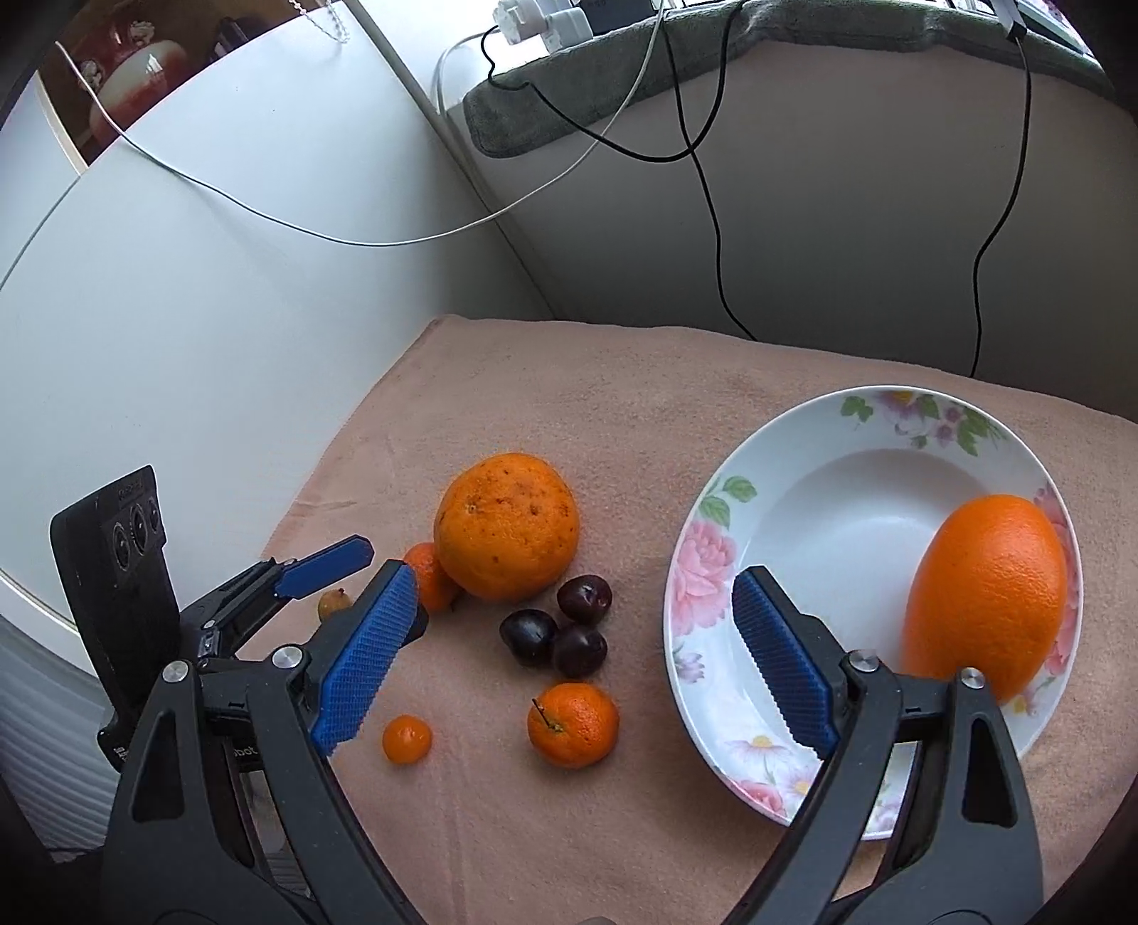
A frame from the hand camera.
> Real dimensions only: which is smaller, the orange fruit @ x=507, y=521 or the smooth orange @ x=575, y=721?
the smooth orange
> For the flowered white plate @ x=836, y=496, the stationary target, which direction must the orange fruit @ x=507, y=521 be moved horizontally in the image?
right
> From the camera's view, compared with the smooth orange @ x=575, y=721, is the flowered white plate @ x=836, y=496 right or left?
right
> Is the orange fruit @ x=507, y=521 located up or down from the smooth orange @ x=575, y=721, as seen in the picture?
up
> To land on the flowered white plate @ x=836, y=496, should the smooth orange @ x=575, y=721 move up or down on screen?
up
